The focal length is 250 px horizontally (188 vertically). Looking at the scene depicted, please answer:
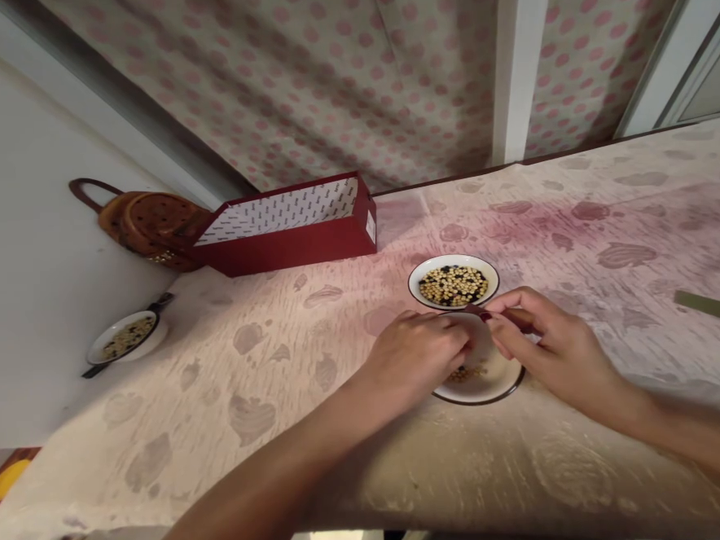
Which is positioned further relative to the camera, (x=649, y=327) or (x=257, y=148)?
(x=257, y=148)

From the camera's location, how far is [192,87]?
0.549 m

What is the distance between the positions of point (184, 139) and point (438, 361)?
3.246 ft

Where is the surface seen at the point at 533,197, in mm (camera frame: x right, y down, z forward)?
(320, -178, 430)

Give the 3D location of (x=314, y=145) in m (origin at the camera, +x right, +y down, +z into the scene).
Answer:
(-0.113, -0.427, 0.649)

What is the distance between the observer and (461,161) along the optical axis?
66.5cm

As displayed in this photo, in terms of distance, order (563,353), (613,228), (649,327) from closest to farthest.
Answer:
(563,353) → (649,327) → (613,228)

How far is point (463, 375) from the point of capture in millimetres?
262

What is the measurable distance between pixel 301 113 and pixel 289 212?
29.3 cm

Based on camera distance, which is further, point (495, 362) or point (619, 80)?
point (619, 80)

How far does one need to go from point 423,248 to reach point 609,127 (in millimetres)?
668

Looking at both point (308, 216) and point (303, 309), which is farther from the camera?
point (308, 216)

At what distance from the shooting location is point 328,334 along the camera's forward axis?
0.372 meters

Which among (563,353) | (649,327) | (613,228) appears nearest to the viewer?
(563,353)

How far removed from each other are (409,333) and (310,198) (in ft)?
1.557

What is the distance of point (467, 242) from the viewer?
40.7 cm

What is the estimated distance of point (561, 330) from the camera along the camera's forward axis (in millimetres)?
173

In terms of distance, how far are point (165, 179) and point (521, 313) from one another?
0.820 metres

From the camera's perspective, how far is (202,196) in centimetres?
69.2

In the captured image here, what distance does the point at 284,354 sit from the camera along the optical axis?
0.377 meters

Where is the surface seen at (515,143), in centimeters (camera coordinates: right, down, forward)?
(34.0, -36.8, 50.7)

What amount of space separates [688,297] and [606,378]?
0.218m

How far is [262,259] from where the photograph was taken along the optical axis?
19.73 inches
